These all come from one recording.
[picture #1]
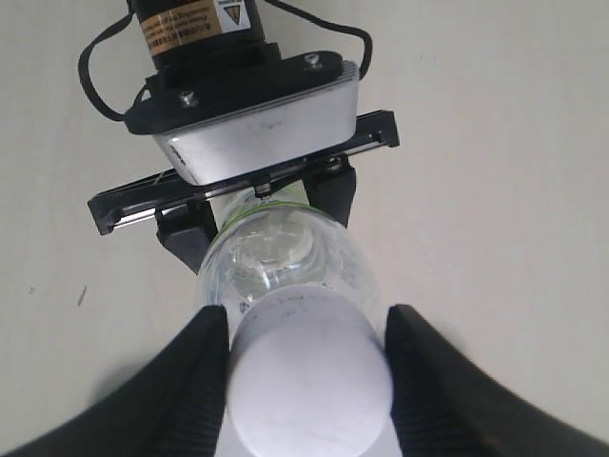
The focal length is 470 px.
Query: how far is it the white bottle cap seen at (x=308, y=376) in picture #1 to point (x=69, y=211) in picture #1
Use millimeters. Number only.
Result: 286
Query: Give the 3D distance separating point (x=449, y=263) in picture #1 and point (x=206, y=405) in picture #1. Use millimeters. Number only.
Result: 314
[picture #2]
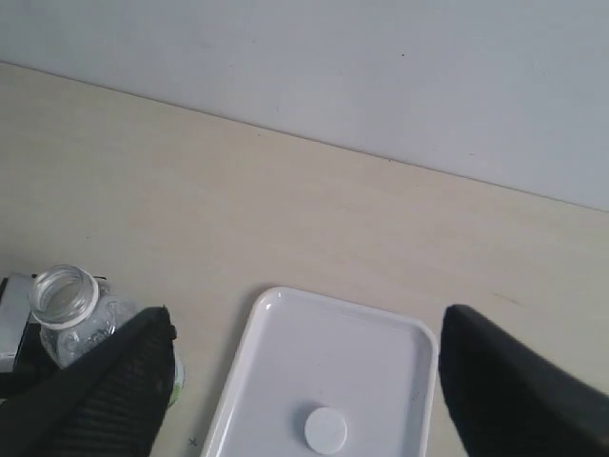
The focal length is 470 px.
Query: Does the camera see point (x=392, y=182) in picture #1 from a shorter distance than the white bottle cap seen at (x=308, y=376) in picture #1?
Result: No.
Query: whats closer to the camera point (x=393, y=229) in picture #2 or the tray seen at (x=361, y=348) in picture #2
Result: tray seen at (x=361, y=348) in picture #2
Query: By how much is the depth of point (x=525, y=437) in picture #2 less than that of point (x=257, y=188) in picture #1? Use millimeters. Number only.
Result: 144
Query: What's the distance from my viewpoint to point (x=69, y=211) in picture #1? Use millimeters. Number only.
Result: 330
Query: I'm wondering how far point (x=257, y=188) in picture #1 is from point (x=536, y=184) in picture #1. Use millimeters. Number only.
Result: 270
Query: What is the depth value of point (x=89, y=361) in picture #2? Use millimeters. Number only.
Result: 89
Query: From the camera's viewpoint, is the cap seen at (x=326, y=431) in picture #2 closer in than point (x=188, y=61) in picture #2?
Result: Yes.
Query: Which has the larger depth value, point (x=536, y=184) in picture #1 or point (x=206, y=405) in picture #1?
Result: point (x=536, y=184) in picture #1
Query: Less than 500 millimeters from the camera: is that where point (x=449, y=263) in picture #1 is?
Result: Yes.
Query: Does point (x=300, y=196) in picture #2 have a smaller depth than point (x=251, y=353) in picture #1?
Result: No.
